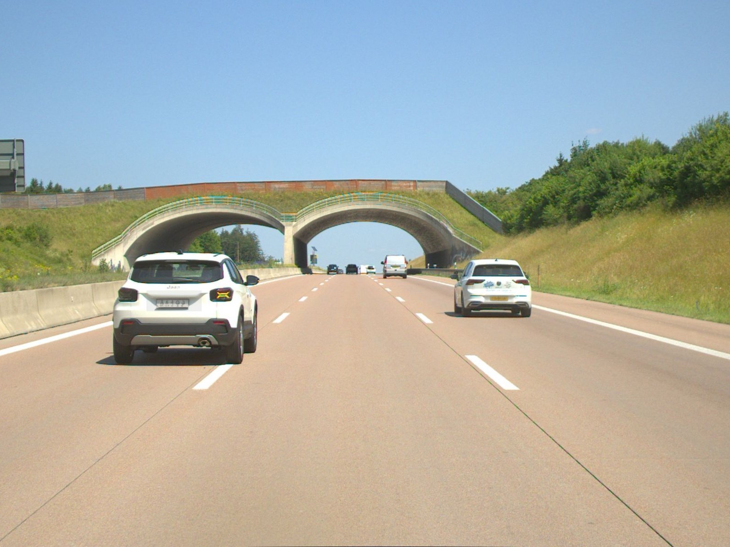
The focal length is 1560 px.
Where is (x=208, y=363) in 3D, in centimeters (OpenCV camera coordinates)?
(-215, 123, 2154)

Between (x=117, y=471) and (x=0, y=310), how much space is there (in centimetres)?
1766

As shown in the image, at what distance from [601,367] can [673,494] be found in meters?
11.1

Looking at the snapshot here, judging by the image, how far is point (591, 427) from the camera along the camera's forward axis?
13.9 m

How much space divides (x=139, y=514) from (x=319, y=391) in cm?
822

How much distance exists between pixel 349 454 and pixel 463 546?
3.88 metres

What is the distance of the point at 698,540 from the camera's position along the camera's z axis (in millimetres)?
8474

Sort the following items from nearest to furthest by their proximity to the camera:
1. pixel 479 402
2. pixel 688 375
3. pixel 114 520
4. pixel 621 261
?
pixel 114 520 → pixel 479 402 → pixel 688 375 → pixel 621 261

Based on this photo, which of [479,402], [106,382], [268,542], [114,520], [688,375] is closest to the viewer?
[268,542]

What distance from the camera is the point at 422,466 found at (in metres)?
11.3

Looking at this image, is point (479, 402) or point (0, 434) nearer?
point (0, 434)

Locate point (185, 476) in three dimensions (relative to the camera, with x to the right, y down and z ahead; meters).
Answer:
(-1.23, 1.38, 10.75)

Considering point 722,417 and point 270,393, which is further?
point 270,393

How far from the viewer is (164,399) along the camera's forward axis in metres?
16.4

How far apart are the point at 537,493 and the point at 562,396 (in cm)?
697

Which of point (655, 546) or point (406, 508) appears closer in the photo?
point (655, 546)

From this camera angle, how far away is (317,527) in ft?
28.7

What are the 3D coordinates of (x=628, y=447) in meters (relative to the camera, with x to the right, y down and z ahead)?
(2.11, 1.39, 12.54)

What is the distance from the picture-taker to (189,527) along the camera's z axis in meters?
8.73

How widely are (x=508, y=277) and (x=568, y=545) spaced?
29.0m

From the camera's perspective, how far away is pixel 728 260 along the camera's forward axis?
56984 mm

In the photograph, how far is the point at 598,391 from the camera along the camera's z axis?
17555 millimetres

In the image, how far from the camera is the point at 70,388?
17.5 meters
